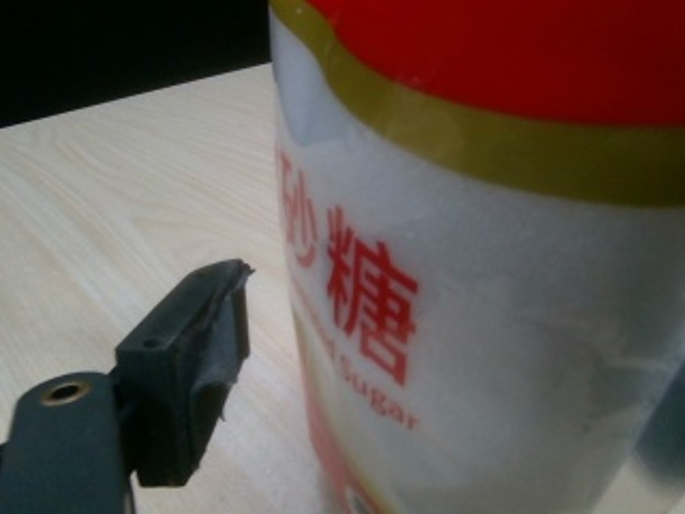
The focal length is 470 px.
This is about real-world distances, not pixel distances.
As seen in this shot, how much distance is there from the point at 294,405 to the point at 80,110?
0.487m

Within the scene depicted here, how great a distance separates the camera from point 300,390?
0.189 m

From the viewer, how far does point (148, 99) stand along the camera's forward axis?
20.99 inches

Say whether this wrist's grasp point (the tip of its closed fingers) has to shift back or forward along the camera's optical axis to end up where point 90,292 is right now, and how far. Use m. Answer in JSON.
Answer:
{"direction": "forward", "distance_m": 0.143}

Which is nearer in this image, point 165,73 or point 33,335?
point 33,335

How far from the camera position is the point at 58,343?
0.225m

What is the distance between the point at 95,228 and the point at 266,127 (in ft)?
0.613

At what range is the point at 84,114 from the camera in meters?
0.507

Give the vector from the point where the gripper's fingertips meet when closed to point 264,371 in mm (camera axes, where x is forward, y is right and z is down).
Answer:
(87, -45, 42)

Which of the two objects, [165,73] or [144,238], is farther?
[165,73]

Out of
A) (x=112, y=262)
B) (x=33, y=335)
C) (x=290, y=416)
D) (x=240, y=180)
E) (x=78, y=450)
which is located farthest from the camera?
(x=240, y=180)

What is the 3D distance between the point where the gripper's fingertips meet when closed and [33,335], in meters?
0.205

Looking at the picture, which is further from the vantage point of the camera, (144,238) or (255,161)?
(255,161)

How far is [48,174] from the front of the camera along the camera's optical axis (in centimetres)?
38.7

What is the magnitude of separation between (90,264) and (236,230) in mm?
86

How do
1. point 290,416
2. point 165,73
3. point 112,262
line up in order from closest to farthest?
point 290,416 → point 112,262 → point 165,73

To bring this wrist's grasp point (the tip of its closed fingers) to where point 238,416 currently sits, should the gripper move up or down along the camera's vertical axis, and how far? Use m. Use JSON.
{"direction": "down", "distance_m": 0.055}

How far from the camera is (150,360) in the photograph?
6.7 cm

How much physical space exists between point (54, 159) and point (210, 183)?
0.550ft

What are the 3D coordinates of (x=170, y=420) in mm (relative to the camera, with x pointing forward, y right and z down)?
(68, -25, 24)

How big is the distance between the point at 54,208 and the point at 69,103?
0.293 m

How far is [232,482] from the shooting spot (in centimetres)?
16.0

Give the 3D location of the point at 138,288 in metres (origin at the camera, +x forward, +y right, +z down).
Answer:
(0.255, -0.110, 0.017)

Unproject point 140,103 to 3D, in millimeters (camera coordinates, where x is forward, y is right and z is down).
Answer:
(525, -226, -171)

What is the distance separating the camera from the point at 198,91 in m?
0.550

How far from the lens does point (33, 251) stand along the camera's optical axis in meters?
0.295

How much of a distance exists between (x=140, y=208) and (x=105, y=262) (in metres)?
0.063
